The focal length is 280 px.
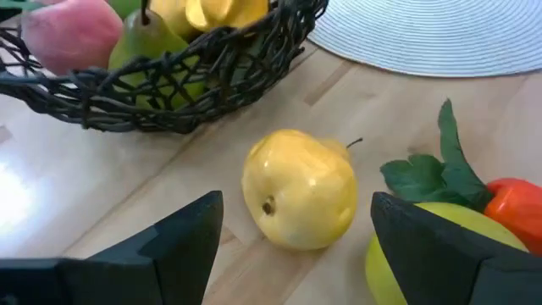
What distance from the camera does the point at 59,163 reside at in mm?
251

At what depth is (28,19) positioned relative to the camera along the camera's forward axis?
0.210m

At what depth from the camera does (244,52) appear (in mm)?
198

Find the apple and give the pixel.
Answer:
(388, 275)

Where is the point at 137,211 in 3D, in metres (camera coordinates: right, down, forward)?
(-0.112, 0.046, 0.226)

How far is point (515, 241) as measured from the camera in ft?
0.438

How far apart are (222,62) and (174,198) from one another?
119 millimetres

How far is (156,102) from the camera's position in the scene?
7.86 inches

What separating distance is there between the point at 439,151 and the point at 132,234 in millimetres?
275

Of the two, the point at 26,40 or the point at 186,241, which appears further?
the point at 26,40

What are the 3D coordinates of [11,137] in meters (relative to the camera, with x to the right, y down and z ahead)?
(-0.256, -0.017, 0.266)

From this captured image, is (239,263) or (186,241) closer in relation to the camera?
(186,241)

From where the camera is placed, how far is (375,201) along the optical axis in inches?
4.04

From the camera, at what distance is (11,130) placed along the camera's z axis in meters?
0.270

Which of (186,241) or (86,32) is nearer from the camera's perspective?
(186,241)

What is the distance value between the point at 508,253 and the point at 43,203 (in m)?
0.301

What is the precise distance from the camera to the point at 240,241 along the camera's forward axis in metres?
0.213

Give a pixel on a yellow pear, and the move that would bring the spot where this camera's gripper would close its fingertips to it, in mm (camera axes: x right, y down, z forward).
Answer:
(301, 199), offset (6, 7, 50)

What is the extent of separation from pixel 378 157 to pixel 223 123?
0.151 meters
